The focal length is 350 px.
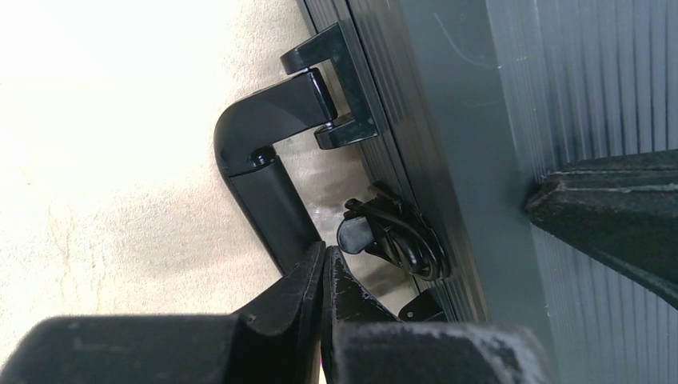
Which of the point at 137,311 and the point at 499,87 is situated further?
the point at 137,311

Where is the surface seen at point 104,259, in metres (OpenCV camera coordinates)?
(-0.105, 0.029, 0.150)

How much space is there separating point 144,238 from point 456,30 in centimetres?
14.9

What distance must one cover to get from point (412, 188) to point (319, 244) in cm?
5.0

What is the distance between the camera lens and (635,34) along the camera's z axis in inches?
2.91

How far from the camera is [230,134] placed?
13.0 cm

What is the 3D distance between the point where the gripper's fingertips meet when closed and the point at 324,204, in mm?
31

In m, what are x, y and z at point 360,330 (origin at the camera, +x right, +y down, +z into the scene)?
(0.002, 0.013, 0.033)

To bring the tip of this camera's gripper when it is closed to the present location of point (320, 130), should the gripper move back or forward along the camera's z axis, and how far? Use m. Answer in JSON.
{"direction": "back", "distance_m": 0.029}

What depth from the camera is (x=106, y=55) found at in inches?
5.06

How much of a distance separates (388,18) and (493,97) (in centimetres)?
2.8

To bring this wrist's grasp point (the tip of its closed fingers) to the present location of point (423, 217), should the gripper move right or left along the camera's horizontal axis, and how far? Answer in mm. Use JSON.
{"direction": "right", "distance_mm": 34}

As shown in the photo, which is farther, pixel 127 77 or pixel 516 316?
pixel 127 77

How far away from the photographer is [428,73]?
0.071 metres

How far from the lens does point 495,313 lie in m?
0.096

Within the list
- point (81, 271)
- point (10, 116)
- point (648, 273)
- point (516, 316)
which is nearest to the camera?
point (648, 273)

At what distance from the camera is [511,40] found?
67mm

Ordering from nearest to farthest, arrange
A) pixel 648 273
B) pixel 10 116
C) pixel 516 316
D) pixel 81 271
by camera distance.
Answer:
pixel 648 273 < pixel 516 316 < pixel 10 116 < pixel 81 271

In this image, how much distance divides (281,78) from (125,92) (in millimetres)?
61

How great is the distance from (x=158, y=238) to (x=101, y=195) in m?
0.029

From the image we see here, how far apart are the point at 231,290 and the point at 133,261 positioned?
46 mm

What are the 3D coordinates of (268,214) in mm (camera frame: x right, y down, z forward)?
(-32, 9, 146)

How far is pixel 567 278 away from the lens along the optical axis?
91 mm

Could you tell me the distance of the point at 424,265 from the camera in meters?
0.117

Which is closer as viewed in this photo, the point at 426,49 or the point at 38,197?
the point at 426,49

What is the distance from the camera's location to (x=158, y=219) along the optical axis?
152 mm

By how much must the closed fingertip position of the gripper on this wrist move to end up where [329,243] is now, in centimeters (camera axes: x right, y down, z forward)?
(0.0, 0.2, 3.3)
